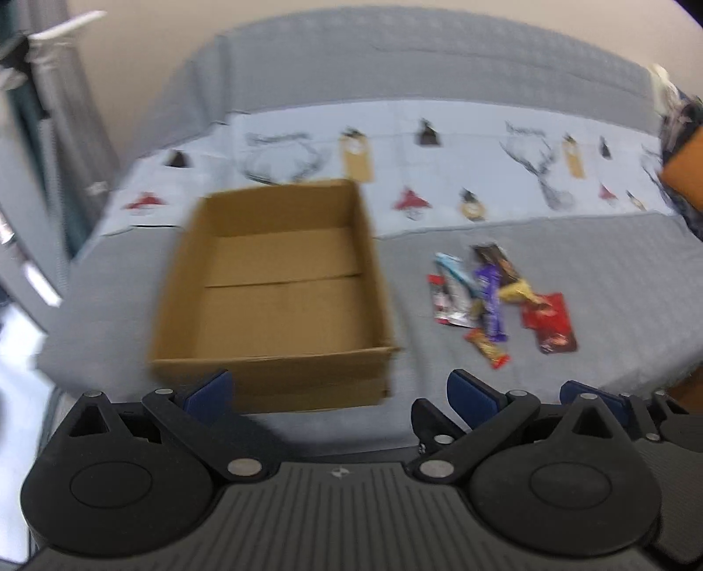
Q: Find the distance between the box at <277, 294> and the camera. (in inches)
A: 20.2 inches
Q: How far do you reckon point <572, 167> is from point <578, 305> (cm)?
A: 45.6 centimeters
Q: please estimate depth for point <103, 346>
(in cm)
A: 31.1 centimeters
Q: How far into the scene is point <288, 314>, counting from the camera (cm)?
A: 48.9 centimeters
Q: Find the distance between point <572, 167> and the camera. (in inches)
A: 26.6 inches
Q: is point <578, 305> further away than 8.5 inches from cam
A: Yes
